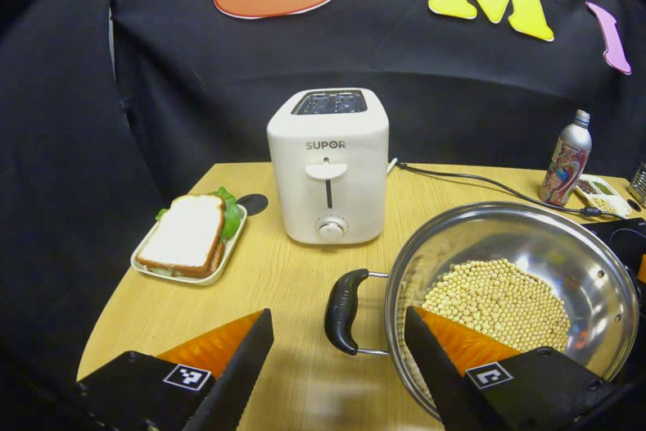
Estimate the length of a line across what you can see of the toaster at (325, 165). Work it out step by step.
True span: about 10.6 cm
Endpoints: (273, 165), (386, 165)
Span in the image = 386 - 273 = 113 px
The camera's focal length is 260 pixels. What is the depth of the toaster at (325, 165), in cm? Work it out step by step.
Distance from the camera = focal length * true span / span in the image = 260 * 10.6 / 113 = 24.4 cm
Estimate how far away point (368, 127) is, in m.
0.22
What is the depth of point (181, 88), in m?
0.47
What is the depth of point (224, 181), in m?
0.44
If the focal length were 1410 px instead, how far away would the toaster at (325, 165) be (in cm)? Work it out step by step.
Distance from the camera = focal length * true span / span in the image = 1410 * 10.6 / 113 = 132.3 cm
